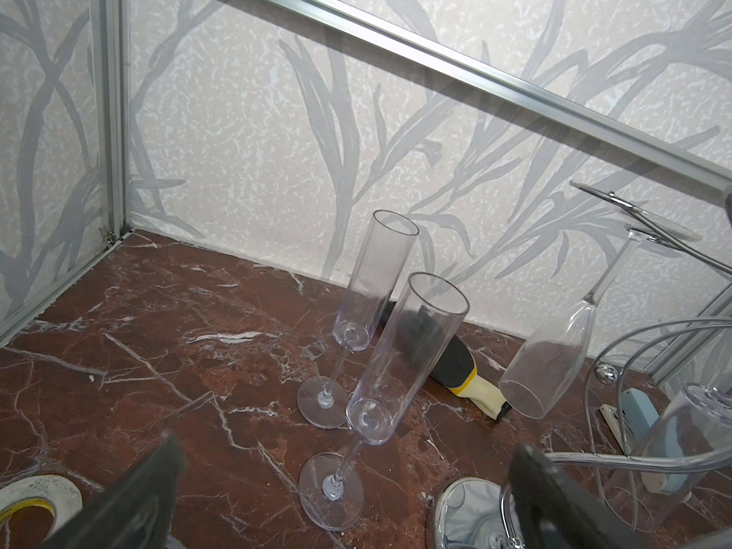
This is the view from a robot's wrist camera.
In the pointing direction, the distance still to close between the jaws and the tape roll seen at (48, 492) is 11 cm.
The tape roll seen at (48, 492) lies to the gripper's left.
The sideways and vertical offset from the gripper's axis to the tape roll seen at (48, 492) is 24 cm left and 18 cm down.
